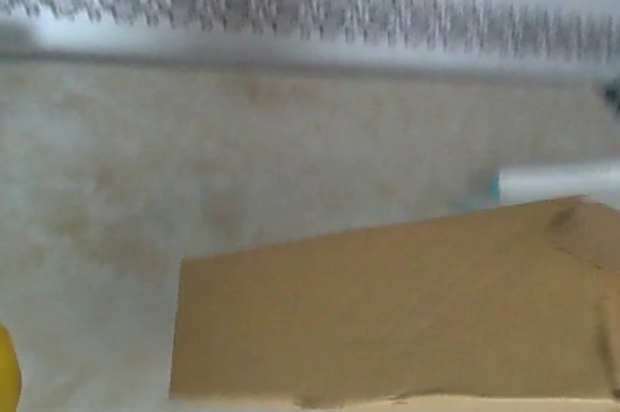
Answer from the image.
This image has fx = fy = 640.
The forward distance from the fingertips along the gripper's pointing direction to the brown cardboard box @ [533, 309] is 0.06 meters.
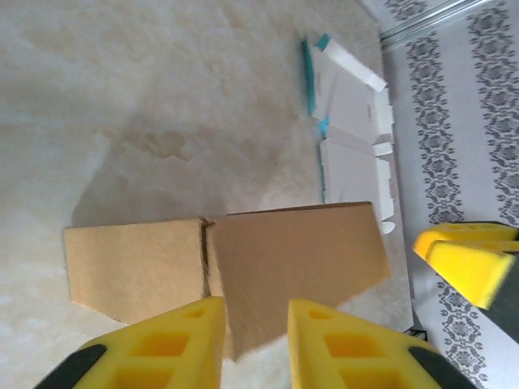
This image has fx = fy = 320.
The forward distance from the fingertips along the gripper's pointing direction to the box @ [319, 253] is 0.07 meters.
